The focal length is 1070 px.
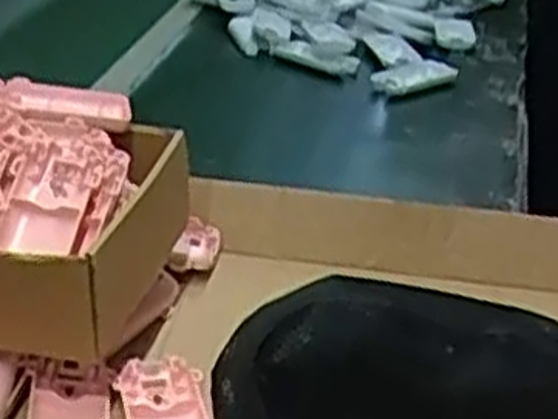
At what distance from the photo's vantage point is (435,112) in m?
1.141

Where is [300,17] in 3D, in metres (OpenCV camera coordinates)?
(0.027, -0.240, 1.337)

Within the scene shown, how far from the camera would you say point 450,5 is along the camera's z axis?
144.9 centimetres

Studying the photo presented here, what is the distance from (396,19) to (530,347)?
34.20 inches

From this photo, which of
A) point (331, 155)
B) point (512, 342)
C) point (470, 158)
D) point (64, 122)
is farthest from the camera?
point (331, 155)

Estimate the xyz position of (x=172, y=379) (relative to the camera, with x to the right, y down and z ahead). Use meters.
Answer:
(-0.065, 0.104, 0.648)

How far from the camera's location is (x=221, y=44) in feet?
4.301

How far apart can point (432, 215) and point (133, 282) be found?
0.761ft

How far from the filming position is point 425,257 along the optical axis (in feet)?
2.587

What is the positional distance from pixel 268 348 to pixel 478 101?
0.686 m

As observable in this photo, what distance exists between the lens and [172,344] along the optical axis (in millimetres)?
717

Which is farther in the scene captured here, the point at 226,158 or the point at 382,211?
the point at 226,158

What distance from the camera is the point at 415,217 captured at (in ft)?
2.547

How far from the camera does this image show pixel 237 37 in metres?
1.319

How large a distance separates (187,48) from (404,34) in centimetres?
28.3

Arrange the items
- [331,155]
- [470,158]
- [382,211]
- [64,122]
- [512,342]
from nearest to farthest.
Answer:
[512,342] < [64,122] < [382,211] < [470,158] < [331,155]

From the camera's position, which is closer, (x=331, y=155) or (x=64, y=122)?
(x=64, y=122)

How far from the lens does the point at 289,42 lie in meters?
1.288

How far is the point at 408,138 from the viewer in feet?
3.464

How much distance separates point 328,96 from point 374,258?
43.7cm

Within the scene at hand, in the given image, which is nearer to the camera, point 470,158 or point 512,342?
point 512,342

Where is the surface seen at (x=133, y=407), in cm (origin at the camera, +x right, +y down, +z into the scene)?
(-8.4, 11.5, 61.4)

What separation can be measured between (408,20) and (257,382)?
0.940 metres
